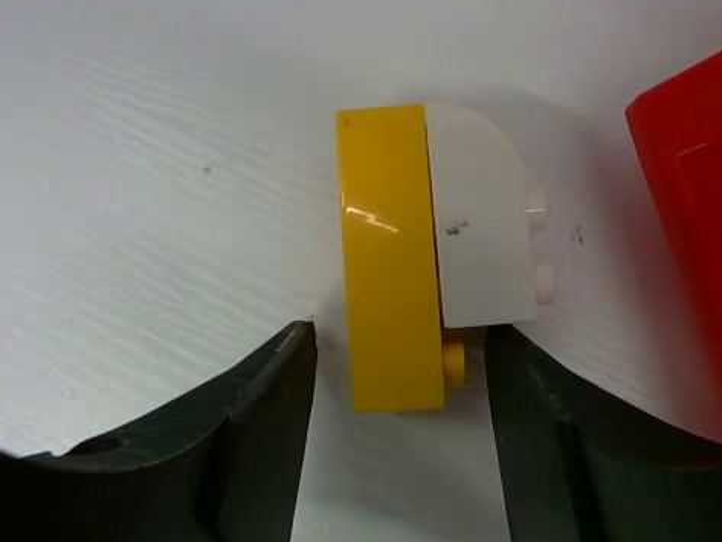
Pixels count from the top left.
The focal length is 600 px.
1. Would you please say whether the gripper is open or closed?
The gripper is open, with a clear gap between its two fingers.
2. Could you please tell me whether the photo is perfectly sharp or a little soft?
The photo looks a little soft and grainy rather than perfectly sharp.
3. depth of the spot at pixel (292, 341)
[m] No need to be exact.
0.13 m
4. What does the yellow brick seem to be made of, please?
Glossy hard plastic
